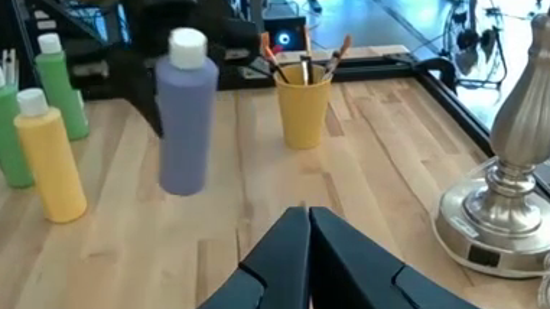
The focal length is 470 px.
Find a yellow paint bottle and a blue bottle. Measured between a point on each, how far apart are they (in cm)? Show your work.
Yellow paint bottle: pixel (38, 123), depth ≈ 49.9 cm
Blue bottle: pixel (185, 70), depth ≈ 38.5 cm
Difference across the image ≈ 18.2 cm
Depth difference = 49.9 - 38.5 = 11.4 cm
Total distance = √(difference across the image² + depth difference²) = √(18.2² + 11.4²) = 21.5 cm
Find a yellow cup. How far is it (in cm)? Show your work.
Position in the image: (300, 98)
Edge pixels: (300, 65), (313, 148)
Apparent size = √((313 - 300)² + (148 - 65)²) = 84 px
Real size ≈ 12.1 cm
Distance from the camera = focal length × real size / apparent size = 470 × 12.1 / 84 = 67.7 cm
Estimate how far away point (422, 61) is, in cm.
89.4
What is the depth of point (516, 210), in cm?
47.2
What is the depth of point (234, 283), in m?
0.069
